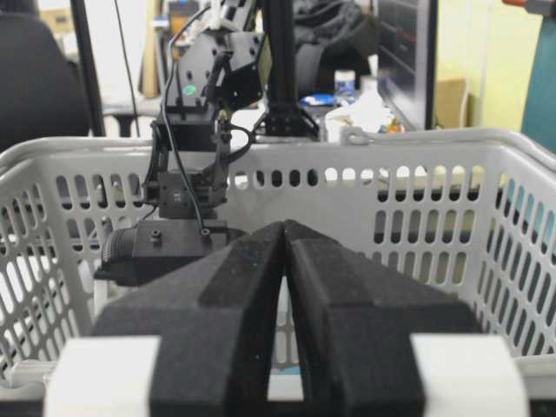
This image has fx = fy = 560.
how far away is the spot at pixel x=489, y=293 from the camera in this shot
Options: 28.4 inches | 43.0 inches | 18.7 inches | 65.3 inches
18.7 inches
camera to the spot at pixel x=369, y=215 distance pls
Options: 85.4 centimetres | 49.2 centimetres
49.2 centimetres
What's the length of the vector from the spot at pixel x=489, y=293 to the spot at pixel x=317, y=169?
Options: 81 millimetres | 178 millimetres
178 millimetres
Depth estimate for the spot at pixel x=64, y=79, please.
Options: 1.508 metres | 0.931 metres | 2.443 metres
1.508 metres
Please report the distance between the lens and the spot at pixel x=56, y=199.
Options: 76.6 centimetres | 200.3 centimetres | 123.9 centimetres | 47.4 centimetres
47.4 centimetres
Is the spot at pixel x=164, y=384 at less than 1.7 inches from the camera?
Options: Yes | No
No
